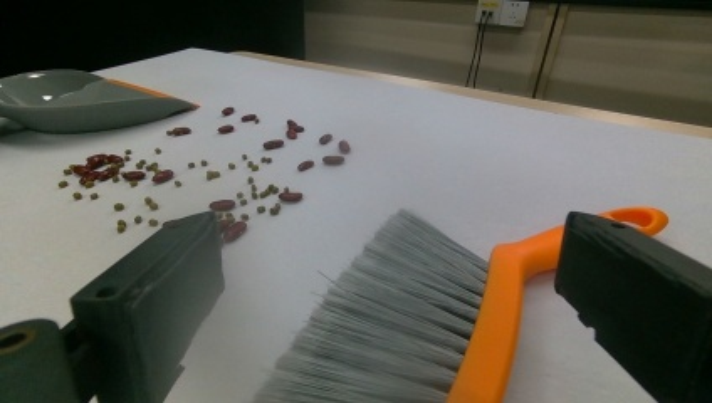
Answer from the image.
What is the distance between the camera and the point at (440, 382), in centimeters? 14.3
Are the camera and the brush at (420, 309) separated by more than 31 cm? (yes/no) No
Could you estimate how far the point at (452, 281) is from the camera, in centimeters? 18.5
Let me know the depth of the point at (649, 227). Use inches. 7.9
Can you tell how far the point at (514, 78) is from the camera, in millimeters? 1346
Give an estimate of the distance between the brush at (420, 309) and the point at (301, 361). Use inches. 2.3
